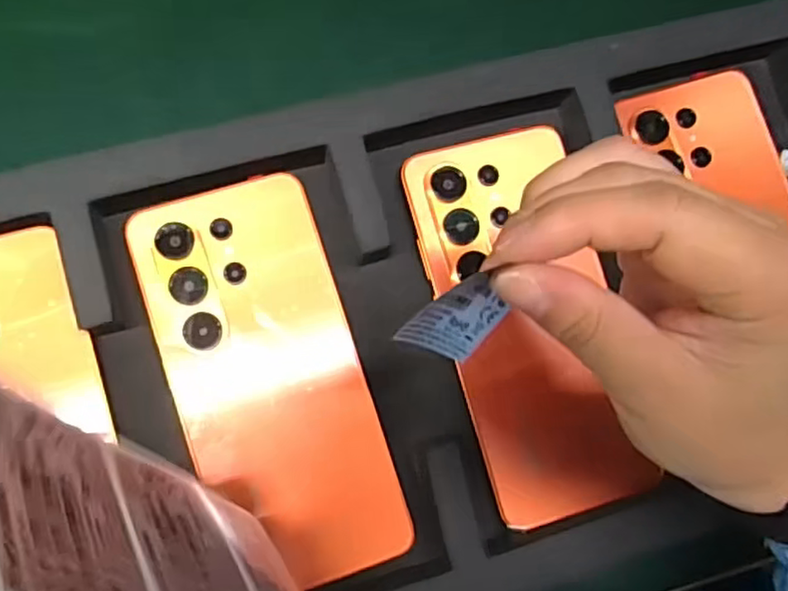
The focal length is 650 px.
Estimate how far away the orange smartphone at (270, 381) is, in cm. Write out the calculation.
Edges: (201, 192), (328, 584)
Actual size across the view ≈ 17.3 cm
Size in pixels = √((328 − 201)² + (584 − 192)²) = 412 px
Depth = focal length × actual size / size in pixels = 650 × 17.3 / 412 = 27.3 cm
